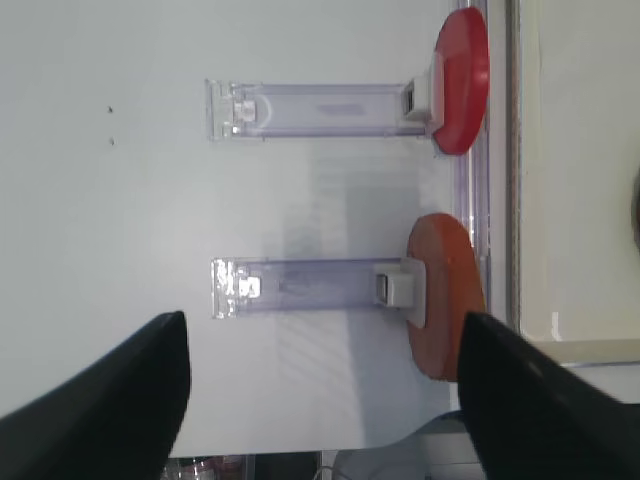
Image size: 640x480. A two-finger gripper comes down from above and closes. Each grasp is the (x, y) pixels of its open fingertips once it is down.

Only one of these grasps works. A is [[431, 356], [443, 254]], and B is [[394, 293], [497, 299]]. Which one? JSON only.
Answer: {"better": "B", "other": "too_narrow"}

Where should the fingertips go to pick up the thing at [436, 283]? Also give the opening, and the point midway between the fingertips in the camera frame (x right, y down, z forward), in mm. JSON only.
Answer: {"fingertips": [[388, 256], [498, 244]], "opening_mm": 61, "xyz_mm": [67, 18, 269]}

